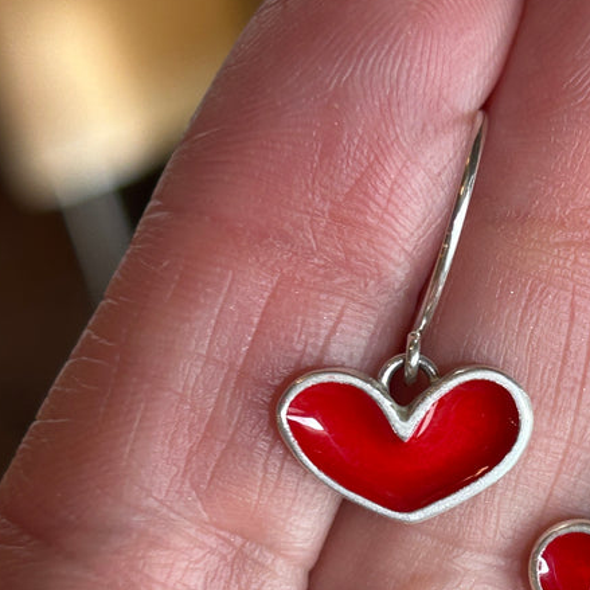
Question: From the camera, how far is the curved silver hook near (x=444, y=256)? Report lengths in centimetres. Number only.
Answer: 12.2

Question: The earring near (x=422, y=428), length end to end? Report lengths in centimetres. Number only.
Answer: 2.5

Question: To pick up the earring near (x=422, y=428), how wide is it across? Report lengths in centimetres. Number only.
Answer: 1.4

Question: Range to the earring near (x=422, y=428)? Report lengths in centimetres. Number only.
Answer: 12.4

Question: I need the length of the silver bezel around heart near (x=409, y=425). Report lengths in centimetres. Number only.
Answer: 1.6

